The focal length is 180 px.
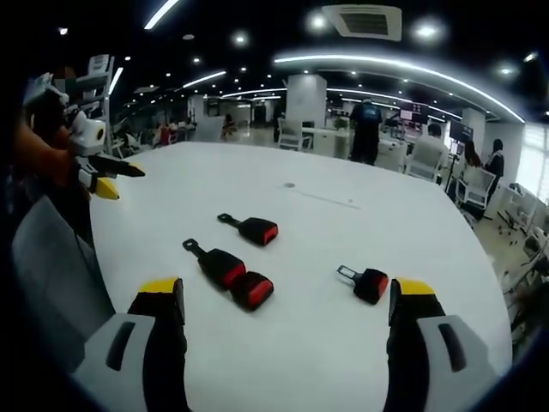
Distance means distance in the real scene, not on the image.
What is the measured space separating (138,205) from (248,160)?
0.715 meters

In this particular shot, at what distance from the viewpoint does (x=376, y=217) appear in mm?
485

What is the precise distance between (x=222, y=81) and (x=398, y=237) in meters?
7.001

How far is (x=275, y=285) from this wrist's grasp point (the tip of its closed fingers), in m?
0.167

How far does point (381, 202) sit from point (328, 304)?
1.550ft

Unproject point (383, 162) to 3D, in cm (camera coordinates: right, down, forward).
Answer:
(172.6, -68.8, 262.5)

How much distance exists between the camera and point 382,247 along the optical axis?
359mm

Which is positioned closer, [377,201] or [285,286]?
[285,286]

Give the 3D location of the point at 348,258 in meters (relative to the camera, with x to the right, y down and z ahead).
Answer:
(0.139, 0.110, 0.333)

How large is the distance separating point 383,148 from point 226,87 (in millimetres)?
5747

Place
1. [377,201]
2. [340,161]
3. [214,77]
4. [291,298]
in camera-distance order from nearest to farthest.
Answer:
[291,298], [377,201], [340,161], [214,77]

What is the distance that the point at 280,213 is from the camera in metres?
0.496

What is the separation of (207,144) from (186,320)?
6.015 feet

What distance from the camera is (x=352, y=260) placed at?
1.078 feet

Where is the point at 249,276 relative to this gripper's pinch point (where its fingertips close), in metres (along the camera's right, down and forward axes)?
(-0.049, 0.047, 0.129)

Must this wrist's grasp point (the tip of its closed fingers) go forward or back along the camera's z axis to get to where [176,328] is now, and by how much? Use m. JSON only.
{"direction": "back", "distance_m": 0.066}

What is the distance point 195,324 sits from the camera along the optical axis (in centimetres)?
19.6

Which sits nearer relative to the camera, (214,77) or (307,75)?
(307,75)

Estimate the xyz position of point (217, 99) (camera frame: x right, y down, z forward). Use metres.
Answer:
(-2.252, -3.787, 5.580)

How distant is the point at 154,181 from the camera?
0.739 m

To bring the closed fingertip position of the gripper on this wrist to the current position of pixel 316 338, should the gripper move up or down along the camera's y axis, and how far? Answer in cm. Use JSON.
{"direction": "down", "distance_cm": 11.7}

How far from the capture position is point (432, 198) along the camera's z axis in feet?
2.129

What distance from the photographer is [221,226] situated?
430 millimetres

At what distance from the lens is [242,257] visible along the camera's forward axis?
13.22 inches

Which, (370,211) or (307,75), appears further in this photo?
(307,75)

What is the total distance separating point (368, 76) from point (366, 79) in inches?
5.35

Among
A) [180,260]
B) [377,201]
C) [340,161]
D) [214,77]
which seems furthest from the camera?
[214,77]
